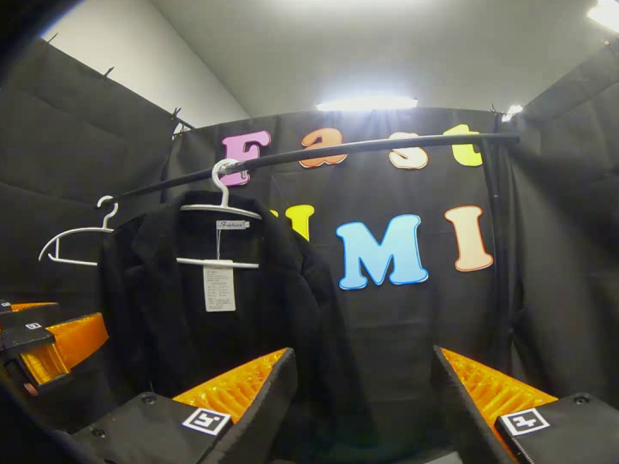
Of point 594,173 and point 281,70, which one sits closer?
point 594,173

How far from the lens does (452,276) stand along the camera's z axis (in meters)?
0.93

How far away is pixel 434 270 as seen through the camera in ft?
3.14

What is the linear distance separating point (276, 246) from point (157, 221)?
200 mm

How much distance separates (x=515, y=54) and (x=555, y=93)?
1570 mm

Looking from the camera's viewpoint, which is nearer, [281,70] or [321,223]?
[321,223]

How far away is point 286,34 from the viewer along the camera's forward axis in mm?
1743

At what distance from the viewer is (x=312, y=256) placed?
487mm

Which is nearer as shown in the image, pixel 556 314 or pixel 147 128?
pixel 556 314

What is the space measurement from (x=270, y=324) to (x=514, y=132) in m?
1.31

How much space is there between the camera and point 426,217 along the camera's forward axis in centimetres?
103.1

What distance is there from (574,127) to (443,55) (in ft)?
5.93

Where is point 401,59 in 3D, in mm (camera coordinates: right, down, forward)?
(718, -1778, 1914)

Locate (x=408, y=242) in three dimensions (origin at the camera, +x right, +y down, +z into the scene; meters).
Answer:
(0.386, 0.047, 1.022)

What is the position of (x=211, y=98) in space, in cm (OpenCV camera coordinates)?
(-106.4, -150.1, 237.1)

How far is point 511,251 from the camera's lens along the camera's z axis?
0.88m

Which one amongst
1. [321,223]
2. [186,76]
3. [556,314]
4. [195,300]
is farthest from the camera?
[186,76]

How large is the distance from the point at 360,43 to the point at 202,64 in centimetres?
161.3

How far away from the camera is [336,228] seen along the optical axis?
1125 mm

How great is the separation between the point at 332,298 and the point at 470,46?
251.7cm

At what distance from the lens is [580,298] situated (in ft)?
1.73

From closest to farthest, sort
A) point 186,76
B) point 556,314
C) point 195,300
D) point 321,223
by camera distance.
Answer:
1. point 195,300
2. point 556,314
3. point 321,223
4. point 186,76

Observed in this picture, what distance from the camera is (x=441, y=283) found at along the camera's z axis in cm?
93.4
